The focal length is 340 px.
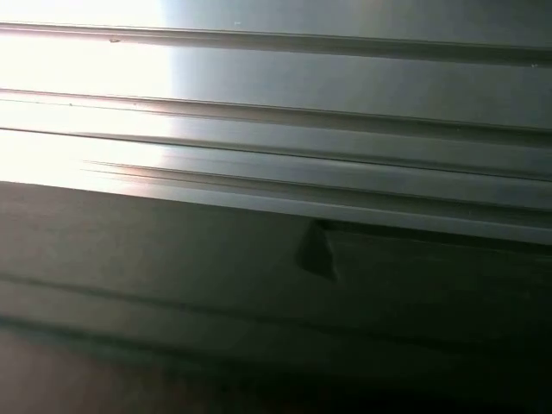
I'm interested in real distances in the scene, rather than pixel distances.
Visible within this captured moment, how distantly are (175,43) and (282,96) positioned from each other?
0.069 m

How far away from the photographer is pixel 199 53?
200mm

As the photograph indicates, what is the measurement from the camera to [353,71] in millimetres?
192

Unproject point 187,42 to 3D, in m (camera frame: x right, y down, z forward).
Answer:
(-0.050, -0.099, 0.196)

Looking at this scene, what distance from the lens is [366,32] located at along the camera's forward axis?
17.9cm

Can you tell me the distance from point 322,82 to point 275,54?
0.102 ft

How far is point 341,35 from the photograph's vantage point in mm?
181

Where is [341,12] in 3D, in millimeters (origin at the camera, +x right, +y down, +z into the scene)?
(35, -105, 177)

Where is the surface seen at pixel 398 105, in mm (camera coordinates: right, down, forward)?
(71, -62, 195)

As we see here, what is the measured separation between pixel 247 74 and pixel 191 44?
37 mm

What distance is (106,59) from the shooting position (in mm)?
209

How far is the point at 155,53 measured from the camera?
0.667 ft

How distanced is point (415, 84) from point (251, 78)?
94 mm

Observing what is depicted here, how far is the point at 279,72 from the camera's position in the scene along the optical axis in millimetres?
198

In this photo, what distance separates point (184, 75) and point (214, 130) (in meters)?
0.037

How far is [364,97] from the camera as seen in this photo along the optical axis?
19.6 centimetres

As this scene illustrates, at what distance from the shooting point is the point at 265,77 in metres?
0.200
